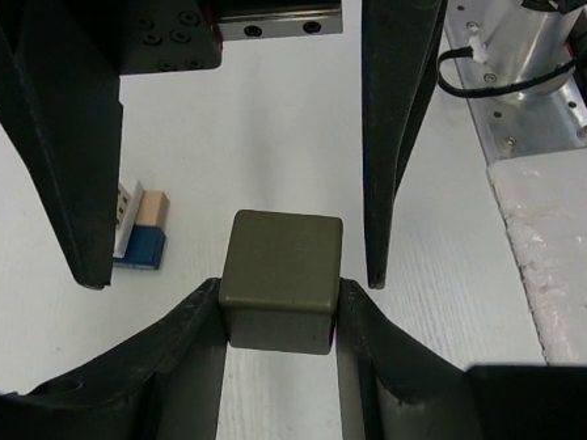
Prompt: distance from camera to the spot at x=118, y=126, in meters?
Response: 0.159 m.

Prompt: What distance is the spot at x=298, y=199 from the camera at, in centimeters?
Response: 41.1 cm.

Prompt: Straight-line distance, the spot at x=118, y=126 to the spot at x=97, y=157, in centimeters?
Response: 1.5 cm.

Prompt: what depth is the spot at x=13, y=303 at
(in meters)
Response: 0.388 m.

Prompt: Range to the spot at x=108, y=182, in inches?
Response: 6.1 in.

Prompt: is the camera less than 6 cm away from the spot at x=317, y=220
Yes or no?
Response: No.

